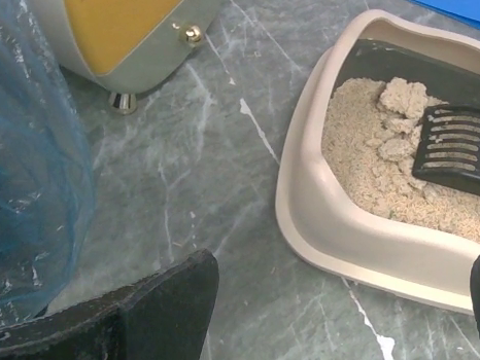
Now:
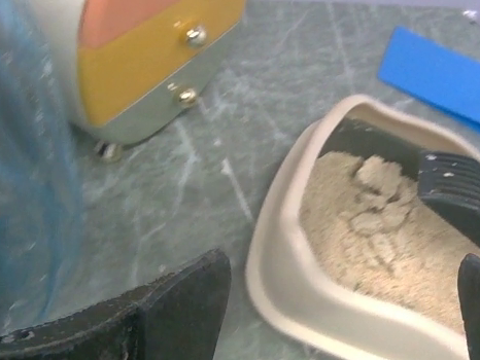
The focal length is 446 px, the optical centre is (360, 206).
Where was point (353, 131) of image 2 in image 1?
[371, 53]
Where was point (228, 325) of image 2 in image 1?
[264, 264]
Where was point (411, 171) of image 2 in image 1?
[437, 91]
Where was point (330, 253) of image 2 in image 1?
[359, 184]
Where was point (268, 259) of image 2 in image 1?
[295, 195]
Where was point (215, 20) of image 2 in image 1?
out of view
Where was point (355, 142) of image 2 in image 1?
[375, 65]
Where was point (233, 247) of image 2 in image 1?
[261, 188]
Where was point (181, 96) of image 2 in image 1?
[186, 34]
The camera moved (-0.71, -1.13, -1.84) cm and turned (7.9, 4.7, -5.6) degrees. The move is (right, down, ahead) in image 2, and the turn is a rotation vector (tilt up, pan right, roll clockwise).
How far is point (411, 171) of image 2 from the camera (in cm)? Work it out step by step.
Same point in image 1: (437, 91)
Lens distortion: small
Without the rotation = (437, 91) rotated by (-7.9, -4.7, 5.6) degrees = (406, 162)
Disparity in y = 162 − 171 = -9 px, too small to triangulate
Depth by eye ≈ 57.1 cm
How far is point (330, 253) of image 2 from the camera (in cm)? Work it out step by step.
Same point in image 1: (359, 184)
Lens distortion: small
Without the rotation = (359, 184) rotated by (-7.9, -4.7, 5.6) degrees = (321, 244)
Disparity in x = 321 − 330 = -9 px, too small to triangulate
Depth by eye ≈ 47.8 cm
